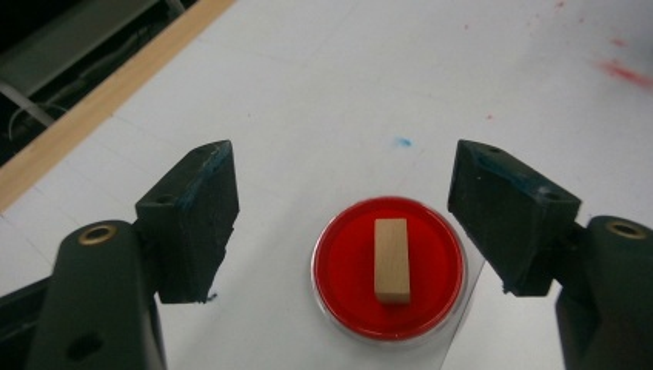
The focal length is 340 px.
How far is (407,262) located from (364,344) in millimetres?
53

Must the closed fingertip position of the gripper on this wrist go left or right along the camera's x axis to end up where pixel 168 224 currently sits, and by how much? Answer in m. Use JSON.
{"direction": "left", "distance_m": 0.041}

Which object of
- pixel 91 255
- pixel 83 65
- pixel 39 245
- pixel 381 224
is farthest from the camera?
pixel 83 65

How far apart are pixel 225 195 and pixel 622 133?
229mm

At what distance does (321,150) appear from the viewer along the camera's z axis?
24.0 cm

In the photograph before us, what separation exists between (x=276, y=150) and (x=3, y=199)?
0.269m

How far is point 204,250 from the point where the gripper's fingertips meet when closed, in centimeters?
4.7

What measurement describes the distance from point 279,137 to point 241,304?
0.123 meters

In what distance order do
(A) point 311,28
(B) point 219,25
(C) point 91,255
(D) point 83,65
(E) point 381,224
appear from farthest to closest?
(D) point 83,65 > (B) point 219,25 > (A) point 311,28 > (E) point 381,224 > (C) point 91,255

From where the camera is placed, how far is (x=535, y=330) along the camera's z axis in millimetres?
154

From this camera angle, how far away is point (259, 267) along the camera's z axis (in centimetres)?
20.1

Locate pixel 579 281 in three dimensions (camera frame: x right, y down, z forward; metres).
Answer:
(0.053, 0.020, 0.070)

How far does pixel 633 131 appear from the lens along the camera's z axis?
196 millimetres

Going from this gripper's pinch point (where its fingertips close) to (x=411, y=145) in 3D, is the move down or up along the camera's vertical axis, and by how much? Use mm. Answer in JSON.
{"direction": "up", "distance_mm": 22}

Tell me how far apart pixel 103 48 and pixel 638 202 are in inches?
71.97

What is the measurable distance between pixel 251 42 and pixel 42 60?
1.460 meters

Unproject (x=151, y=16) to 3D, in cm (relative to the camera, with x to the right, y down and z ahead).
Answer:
(-81.6, -78.8, 154.5)

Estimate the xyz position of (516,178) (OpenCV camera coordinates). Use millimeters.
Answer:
(48, -2, 83)

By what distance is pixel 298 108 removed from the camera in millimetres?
268

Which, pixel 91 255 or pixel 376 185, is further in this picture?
pixel 376 185

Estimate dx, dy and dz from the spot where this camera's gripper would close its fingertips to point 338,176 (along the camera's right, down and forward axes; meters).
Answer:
(0.003, -0.001, 0.117)

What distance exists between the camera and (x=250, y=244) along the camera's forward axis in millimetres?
211

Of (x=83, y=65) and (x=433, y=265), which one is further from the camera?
(x=83, y=65)

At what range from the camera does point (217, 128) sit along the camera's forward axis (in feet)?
0.907

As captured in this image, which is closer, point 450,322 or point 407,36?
point 450,322

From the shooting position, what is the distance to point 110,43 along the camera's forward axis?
4.825ft

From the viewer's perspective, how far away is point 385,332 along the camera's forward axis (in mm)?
154
